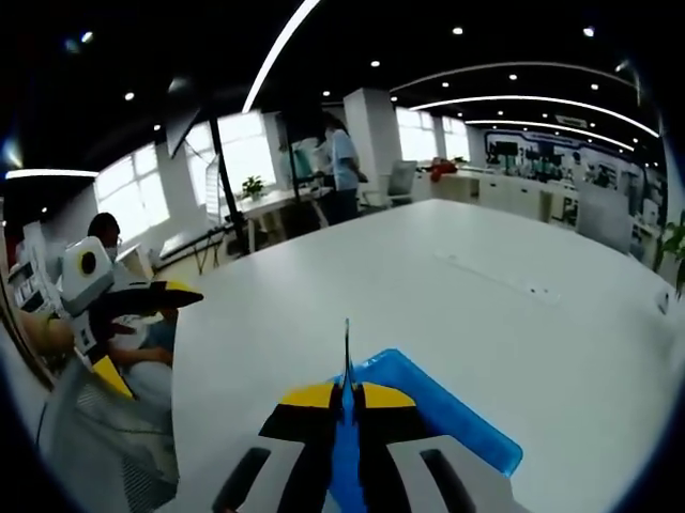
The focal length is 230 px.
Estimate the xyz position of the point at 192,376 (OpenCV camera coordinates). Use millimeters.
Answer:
(-230, 157, 256)

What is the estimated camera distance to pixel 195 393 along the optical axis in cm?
22.9

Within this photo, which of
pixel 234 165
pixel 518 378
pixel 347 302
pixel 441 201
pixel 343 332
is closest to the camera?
pixel 518 378

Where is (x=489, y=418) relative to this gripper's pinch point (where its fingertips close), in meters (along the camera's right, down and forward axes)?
(0.143, 0.087, 0.034)

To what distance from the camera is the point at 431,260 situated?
0.477 m

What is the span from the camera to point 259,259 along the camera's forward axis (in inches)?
25.04

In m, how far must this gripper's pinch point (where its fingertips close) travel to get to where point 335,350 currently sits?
0.171

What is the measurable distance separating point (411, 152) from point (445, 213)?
14.431ft

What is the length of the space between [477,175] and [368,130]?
5.932 ft

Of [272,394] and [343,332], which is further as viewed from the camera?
[343,332]

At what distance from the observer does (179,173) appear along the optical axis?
2.771m

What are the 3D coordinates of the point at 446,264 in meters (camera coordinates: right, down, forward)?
(0.216, -0.017, 0.448)

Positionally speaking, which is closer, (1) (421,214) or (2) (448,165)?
(1) (421,214)

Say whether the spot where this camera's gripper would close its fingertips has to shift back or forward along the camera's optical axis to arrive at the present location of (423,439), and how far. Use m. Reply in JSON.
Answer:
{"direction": "back", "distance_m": 0.073}

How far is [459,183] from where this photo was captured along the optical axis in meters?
2.389

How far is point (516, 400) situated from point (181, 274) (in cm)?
357.6

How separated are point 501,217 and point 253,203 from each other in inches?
85.54

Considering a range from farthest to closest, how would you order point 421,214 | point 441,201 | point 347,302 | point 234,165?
point 234,165 → point 441,201 → point 421,214 → point 347,302

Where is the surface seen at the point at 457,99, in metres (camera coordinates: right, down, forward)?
(2.387, -3.681, 3.309)

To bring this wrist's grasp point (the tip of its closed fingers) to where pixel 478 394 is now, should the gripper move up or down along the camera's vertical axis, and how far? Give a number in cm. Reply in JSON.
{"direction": "down", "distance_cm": 7.2}

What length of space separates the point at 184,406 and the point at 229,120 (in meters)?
4.282

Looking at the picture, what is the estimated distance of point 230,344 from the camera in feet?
1.045

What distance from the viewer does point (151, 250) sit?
284.5cm

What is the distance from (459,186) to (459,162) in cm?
209.3

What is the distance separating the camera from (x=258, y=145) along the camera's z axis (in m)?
3.330

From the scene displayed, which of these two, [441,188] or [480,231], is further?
[441,188]

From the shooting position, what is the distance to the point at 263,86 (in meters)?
2.430
